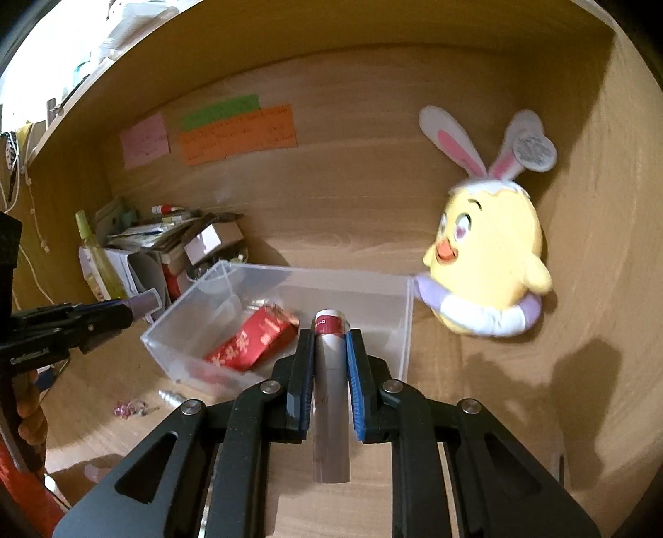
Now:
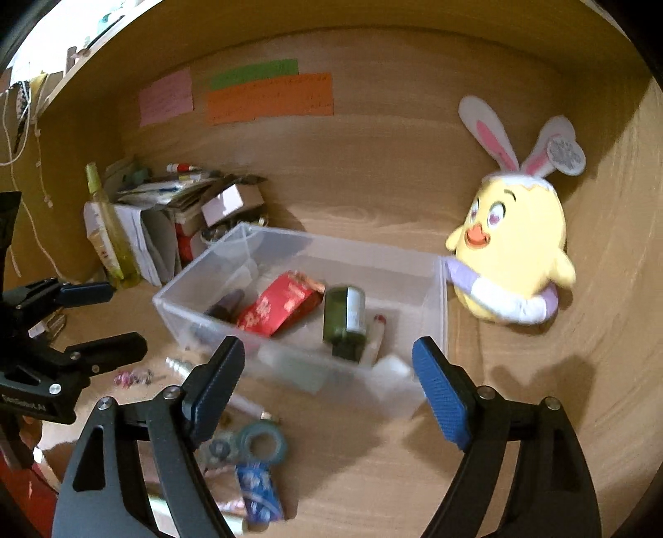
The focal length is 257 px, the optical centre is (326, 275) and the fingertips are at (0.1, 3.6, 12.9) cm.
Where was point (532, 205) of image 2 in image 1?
[499, 211]
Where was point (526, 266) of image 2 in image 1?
[497, 276]
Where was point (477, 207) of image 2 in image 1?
[446, 221]
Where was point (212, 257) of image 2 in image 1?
[198, 294]
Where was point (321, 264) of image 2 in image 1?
[300, 294]
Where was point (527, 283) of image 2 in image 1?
[499, 294]
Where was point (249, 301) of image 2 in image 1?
[231, 333]
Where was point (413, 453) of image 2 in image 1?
[386, 474]
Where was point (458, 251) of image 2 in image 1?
[432, 268]
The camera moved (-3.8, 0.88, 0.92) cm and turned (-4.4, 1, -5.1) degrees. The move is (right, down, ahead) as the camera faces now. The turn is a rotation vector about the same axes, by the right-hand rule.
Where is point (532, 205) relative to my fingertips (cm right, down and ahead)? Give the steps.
In image 1: (499, 211)
Lens distortion: too large to triangulate
Estimated depth ≈ 18.6 cm
Right of the camera ≈ 20.4 cm
Down from the camera ≈ -6.9 cm
From the fingertips = (right, down, depth) − fingertips = (20.4, -6.9, 18.6) − (0.1, 3.6, 12.9) = (20.3, -10.5, 5.7) cm
Between the fingers? no
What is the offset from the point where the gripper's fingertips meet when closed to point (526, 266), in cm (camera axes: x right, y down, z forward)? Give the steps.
In image 1: (497, 276)
Lens distortion: too large to triangulate
Estimated depth ≈ 19.3 cm
Right of the camera ≈ 19.3 cm
Down from the camera ≈ -0.8 cm
From the fingertips = (right, down, depth) − fingertips = (19.3, -0.8, 19.3) − (0.1, 3.6, 12.9) = (19.2, -4.4, 6.4) cm
Between the fingers? no
